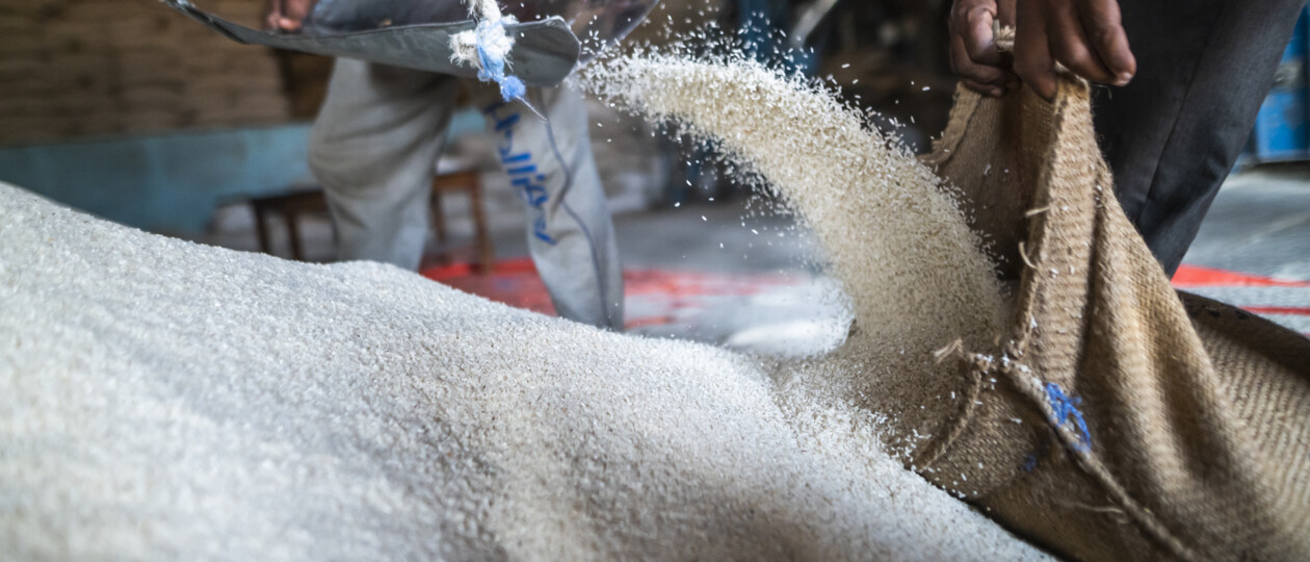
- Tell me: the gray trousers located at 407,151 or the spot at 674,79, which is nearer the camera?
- the spot at 674,79
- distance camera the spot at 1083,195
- 803 mm
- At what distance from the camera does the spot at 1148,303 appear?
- 801 mm
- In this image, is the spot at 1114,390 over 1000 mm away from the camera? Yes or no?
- no
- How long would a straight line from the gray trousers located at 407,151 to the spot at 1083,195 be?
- 1128 mm
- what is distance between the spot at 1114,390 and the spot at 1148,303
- 92 mm
